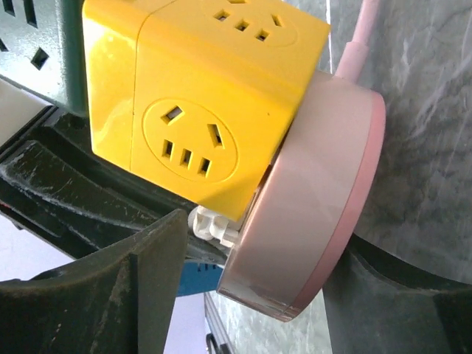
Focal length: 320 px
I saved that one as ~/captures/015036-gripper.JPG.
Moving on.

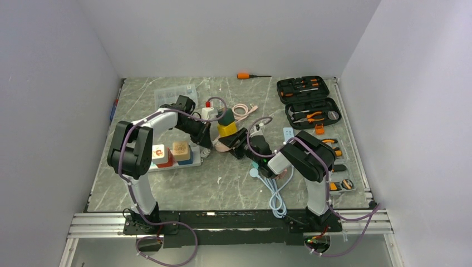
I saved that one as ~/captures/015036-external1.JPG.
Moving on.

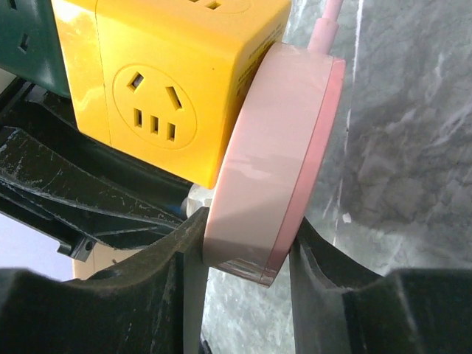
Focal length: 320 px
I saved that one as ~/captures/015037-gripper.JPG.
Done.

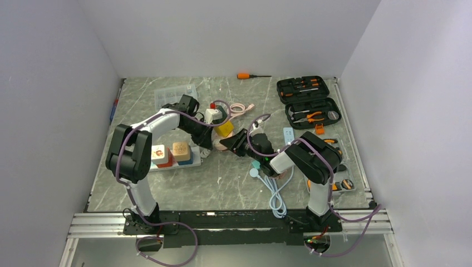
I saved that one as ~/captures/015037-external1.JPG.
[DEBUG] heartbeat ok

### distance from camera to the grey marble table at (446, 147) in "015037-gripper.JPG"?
I'd say 4.7 inches.

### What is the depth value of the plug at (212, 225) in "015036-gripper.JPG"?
About 5.9 inches.

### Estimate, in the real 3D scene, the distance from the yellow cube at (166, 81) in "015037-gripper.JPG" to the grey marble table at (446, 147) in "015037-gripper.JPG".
I get 4.3 inches.

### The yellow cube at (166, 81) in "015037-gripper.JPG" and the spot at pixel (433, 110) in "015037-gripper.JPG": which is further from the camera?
That's the spot at pixel (433, 110) in "015037-gripper.JPG".

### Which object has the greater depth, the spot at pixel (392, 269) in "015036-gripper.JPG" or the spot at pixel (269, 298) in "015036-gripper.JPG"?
I think the spot at pixel (269, 298) in "015036-gripper.JPG".

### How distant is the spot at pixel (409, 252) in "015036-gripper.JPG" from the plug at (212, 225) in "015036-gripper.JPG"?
I get 3.3 inches.

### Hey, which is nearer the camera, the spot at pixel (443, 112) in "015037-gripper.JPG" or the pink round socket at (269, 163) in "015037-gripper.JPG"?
It looks like the pink round socket at (269, 163) in "015037-gripper.JPG" is nearer.

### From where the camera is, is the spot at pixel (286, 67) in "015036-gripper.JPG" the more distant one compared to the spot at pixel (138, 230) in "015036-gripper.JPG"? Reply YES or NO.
NO

